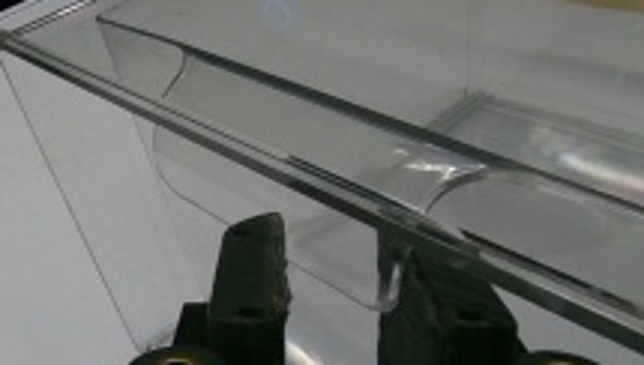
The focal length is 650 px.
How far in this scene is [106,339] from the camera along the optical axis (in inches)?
8.45

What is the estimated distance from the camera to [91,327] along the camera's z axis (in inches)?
8.65

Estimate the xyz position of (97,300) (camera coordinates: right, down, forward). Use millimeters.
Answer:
(-82, 43, 230)

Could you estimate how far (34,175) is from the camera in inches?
11.97

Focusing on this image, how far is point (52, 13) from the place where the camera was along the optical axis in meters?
0.15

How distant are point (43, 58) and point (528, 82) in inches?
8.47

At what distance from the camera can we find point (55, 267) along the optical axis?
24.7cm

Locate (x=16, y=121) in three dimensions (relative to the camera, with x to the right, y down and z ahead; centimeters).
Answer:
(-16.7, -3.4, 35.0)

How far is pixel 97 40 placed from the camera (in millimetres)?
153

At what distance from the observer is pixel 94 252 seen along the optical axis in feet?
0.57

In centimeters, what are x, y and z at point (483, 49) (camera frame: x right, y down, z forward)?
(6.7, -5.5, 28.5)

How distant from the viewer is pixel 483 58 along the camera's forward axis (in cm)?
28.7

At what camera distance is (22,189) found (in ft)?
0.96
